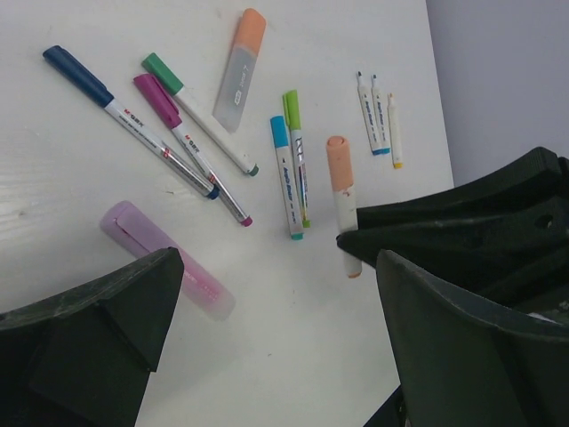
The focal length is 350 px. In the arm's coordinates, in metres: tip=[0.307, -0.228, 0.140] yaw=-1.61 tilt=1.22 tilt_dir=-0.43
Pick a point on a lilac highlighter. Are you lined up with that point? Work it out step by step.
Lilac highlighter: pixel (127, 226)
Going straight down, the gripper lands at: (147, 260)
Offset right in the image: about -0.021 m
Offset up in the image: about 0.020 m
Image right, in the arm's axes = (cos(yaw), sin(yaw)) = (cos(-1.61), sin(-1.61)) = (-0.039, -0.999)
Image up, in the arm's axes = (-sin(yaw), cos(yaw)) = (0.999, -0.039)
Move = offset right * image right + offset up * image up = -0.021 * (-0.039, -0.999) + 0.020 * (0.999, -0.039) = (0.021, 0.020) m
Goal = tip + move = (0.307, -0.228) + (0.021, 0.020) = (0.328, -0.208) m
Length of the move = sqrt(0.021^2 + 0.020^2) = 0.029 m
Lined up (within 0.02 m)? 0.029 >= 0.02, so no
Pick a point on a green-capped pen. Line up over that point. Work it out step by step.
Green-capped pen: pixel (291, 97)
Going straight down, the gripper lands at: (147, 260)
Offset right in the image: about 0.130 m
Offset up in the image: about 0.166 m
Image right, in the arm's axes = (cos(yaw), sin(yaw)) = (cos(-1.61), sin(-1.61)) = (-0.039, -0.999)
Image up, in the arm's axes = (-sin(yaw), cos(yaw)) = (0.999, -0.039)
Move = offset right * image right + offset up * image up = 0.130 * (-0.039, -0.999) + 0.166 * (0.999, -0.039) = (0.161, -0.136) m
Goal = tip + move = (0.307, -0.228) + (0.161, -0.136) = (0.468, -0.364) m
Length of the move = sqrt(0.161^2 + (-0.136)^2) = 0.211 m
Lined up already (within 0.02 m)? 0.211 >= 0.02, so no
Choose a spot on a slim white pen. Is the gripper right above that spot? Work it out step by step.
Slim white pen: pixel (392, 108)
Going straight down, the gripper lands at: (147, 260)
Offset right in the image: about 0.345 m
Offset up in the image: about 0.232 m
Image right, in the arm's axes = (cos(yaw), sin(yaw)) = (cos(-1.61), sin(-1.61)) = (-0.039, -0.999)
Image up, in the arm's axes = (-sin(yaw), cos(yaw)) = (0.999, -0.039)
Move = offset right * image right + offset up * image up = 0.345 * (-0.039, -0.999) + 0.232 * (0.999, -0.039) = (0.218, -0.354) m
Goal = tip + move = (0.307, -0.228) + (0.218, -0.354) = (0.525, -0.582) m
Length of the move = sqrt(0.218^2 + (-0.354)^2) = 0.416 m
Lined up (within 0.02 m)? 0.416 >= 0.02, so no
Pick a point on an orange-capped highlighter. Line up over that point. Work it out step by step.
Orange-capped highlighter: pixel (229, 104)
Going straight down, the gripper lands at: (147, 260)
Offset right in the image: about 0.054 m
Offset up in the image: about 0.129 m
Image right, in the arm's axes = (cos(yaw), sin(yaw)) = (cos(-1.61), sin(-1.61)) = (-0.039, -0.999)
Image up, in the arm's axes = (-sin(yaw), cos(yaw)) = (0.999, -0.039)
Move = offset right * image right + offset up * image up = 0.054 * (-0.039, -0.999) + 0.129 * (0.999, -0.039) = (0.127, -0.059) m
Goal = tip + move = (0.307, -0.228) + (0.127, -0.059) = (0.434, -0.287) m
Length of the move = sqrt(0.127^2 + (-0.059)^2) = 0.140 m
Lined up already (within 0.02 m)? 0.140 >= 0.02, so no
